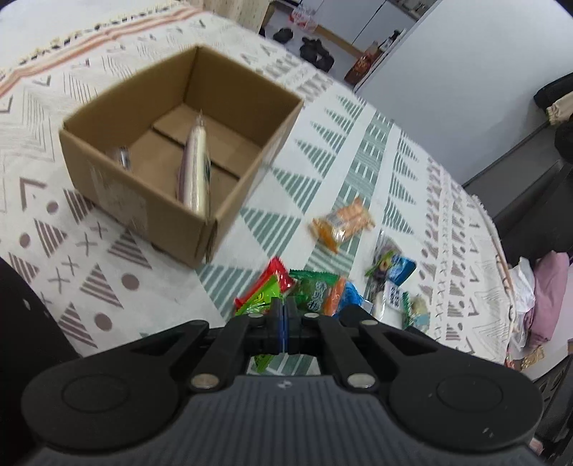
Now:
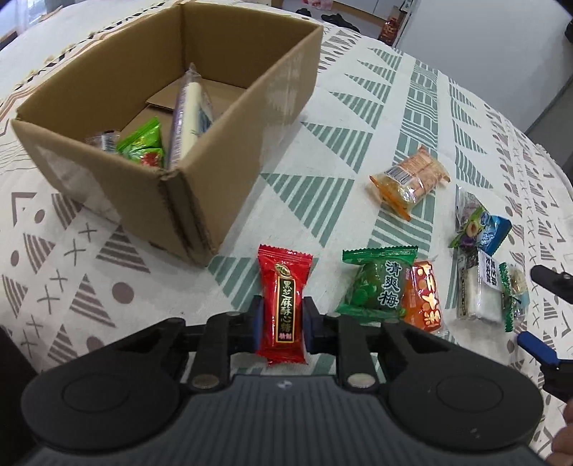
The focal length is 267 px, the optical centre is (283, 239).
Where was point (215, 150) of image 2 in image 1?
[230, 206]
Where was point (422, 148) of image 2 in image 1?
[357, 198]
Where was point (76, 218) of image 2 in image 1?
[88, 216]
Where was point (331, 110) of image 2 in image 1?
[293, 158]
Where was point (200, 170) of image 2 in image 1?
[222, 218]
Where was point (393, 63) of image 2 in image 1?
[354, 114]
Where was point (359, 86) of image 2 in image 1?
[319, 136]
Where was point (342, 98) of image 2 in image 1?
[304, 147]
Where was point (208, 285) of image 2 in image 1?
[194, 282]
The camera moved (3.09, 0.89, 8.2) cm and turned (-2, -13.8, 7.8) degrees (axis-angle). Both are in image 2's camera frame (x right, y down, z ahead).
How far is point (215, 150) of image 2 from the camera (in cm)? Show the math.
Match in image 1: (230, 206)
Lens distortion: too large to triangulate
Estimated depth ≈ 9.9 cm
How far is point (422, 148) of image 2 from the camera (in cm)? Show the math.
Match in image 1: (357, 198)
Lens distortion: too large to triangulate
Estimated depth ≈ 24.8 cm
